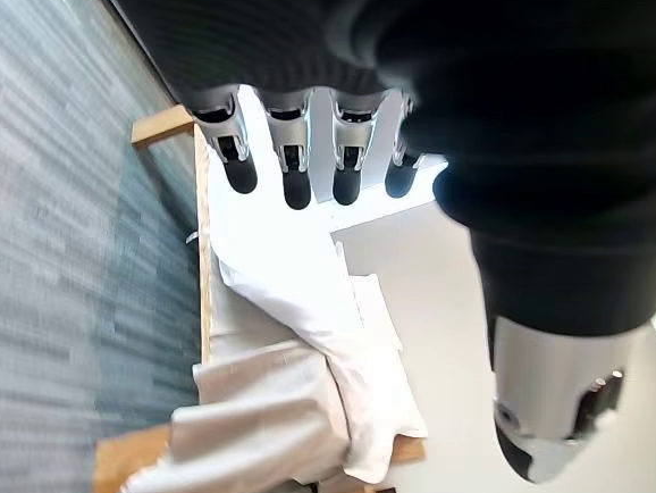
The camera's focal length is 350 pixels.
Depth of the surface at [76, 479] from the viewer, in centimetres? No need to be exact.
71

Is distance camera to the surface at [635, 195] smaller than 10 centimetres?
yes

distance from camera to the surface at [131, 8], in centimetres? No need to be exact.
7

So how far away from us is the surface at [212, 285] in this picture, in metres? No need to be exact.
0.92

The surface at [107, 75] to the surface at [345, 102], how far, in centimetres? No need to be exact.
152

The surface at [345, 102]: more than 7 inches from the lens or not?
no

